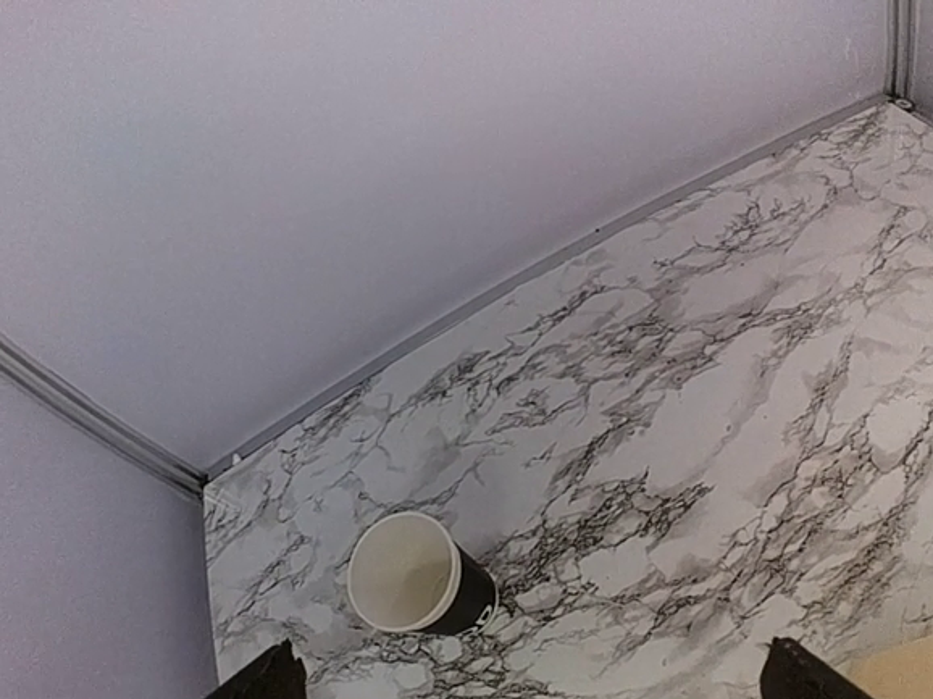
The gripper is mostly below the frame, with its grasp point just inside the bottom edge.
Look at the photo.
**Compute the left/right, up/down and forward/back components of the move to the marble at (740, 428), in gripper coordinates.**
17.9 cm right; 11.9 cm down; 32.6 cm forward

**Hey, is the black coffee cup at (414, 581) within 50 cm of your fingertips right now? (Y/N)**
Y

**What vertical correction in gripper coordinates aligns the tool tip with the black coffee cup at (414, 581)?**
17.9 cm down

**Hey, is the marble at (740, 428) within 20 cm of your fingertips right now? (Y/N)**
N

